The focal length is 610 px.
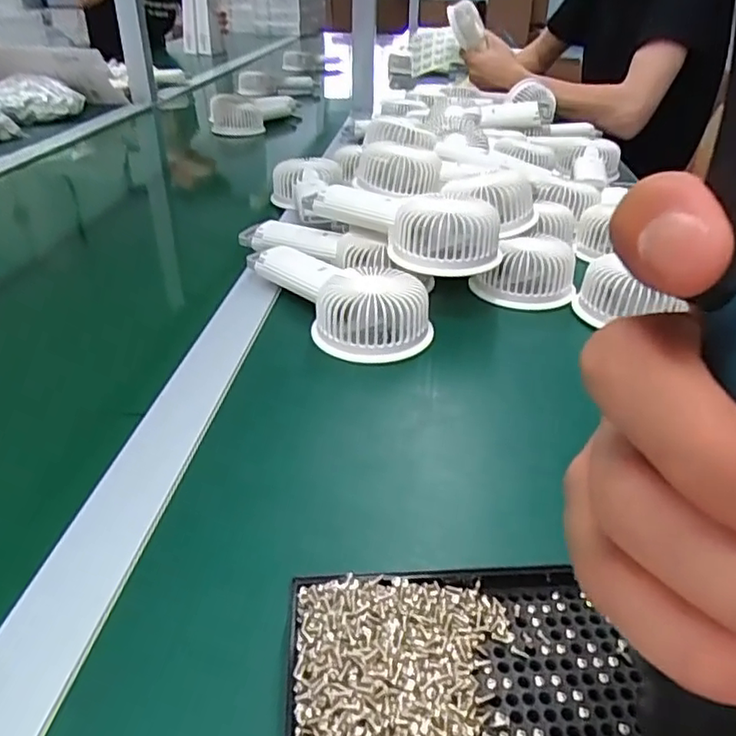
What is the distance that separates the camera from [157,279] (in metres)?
1.306

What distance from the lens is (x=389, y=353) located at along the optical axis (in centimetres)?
42.9

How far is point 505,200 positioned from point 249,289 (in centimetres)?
23.0

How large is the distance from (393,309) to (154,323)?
1037 millimetres

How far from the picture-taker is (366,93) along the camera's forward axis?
123.5 cm

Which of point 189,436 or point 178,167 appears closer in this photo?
point 189,436

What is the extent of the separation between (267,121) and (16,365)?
0.684 m

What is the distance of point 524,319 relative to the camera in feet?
1.624

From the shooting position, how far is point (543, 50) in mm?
1351

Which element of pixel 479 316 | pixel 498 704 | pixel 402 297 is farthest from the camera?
pixel 479 316

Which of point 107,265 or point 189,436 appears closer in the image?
point 189,436

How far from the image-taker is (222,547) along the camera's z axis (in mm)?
550

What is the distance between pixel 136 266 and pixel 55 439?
39.5cm

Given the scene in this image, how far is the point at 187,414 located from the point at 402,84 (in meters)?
1.125

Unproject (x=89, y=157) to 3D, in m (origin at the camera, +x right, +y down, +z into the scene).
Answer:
(-0.496, -0.374, 1.087)

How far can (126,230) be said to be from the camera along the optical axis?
4.003ft

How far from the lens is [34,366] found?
1.227 m

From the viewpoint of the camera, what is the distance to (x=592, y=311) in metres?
0.477

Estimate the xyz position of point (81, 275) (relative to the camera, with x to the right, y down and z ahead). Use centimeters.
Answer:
(-57.0, -18.4, 121.5)

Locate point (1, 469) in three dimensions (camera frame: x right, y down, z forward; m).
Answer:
(-0.719, 0.199, 1.196)

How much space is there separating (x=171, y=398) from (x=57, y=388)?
0.851 metres

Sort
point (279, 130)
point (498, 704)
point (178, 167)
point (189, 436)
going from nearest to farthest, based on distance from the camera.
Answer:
point (498, 704) < point (189, 436) < point (279, 130) < point (178, 167)

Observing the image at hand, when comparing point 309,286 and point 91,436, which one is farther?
point 91,436
